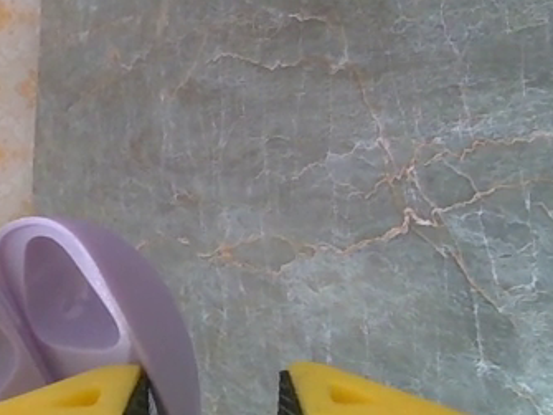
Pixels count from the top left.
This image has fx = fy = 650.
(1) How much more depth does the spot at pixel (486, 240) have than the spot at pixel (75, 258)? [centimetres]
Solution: ~12.2 cm
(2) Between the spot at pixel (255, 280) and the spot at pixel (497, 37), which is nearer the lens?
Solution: the spot at pixel (497, 37)
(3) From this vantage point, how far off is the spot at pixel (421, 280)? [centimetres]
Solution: ~23.3 cm
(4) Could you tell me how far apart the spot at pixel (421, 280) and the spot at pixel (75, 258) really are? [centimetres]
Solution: ~16.4 cm
